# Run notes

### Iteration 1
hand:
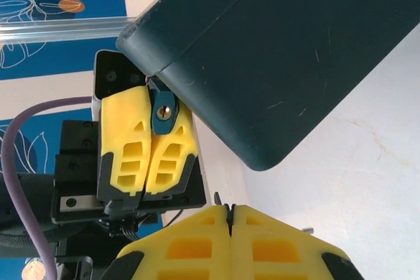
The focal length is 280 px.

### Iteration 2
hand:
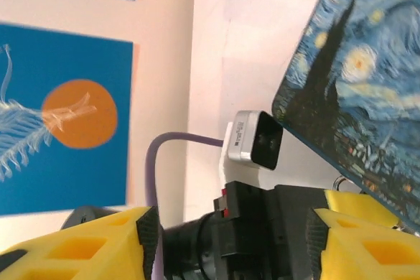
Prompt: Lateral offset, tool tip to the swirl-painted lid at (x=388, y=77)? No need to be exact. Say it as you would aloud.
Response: right: three inches

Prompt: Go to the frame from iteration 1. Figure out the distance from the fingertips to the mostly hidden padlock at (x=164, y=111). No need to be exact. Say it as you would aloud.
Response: three inches

